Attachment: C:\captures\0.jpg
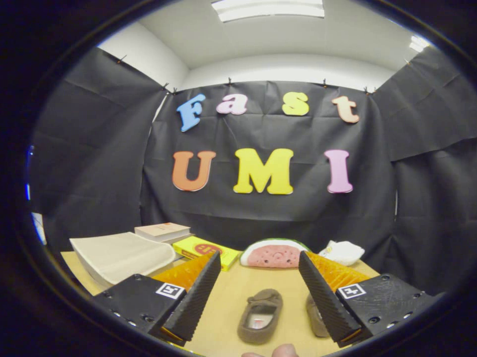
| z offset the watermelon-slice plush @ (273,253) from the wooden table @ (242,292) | 18 cm |
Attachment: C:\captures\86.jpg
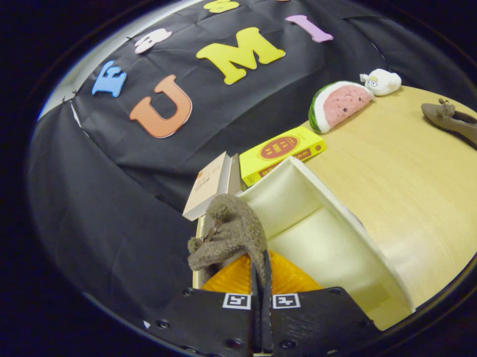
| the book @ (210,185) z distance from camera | 51 cm |
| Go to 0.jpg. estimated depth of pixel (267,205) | 90 cm |
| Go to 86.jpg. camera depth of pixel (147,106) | 65 cm |
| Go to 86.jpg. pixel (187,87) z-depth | 63 cm |
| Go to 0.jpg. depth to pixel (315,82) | 99 cm |
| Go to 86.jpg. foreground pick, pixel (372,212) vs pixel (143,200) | pixel (372,212) |
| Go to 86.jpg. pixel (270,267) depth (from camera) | 10 cm |
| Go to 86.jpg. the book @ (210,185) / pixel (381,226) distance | 47 cm |
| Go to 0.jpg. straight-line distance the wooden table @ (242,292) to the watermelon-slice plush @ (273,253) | 23 cm |
